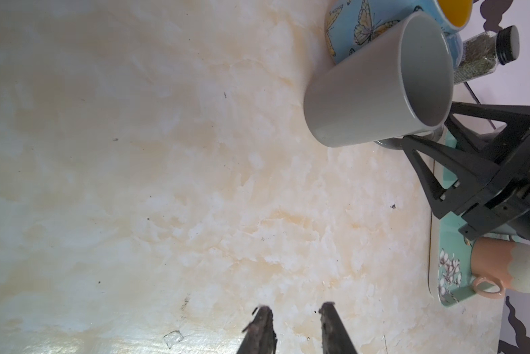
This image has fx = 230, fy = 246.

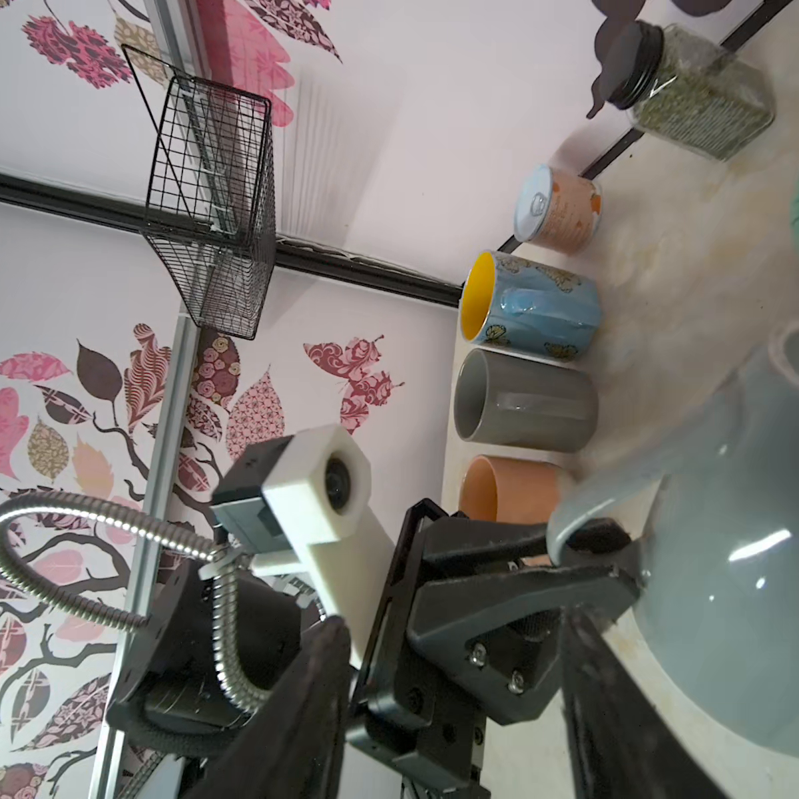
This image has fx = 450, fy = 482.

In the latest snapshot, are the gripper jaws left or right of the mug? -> Left.
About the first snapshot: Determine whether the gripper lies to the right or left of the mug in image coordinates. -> Left.
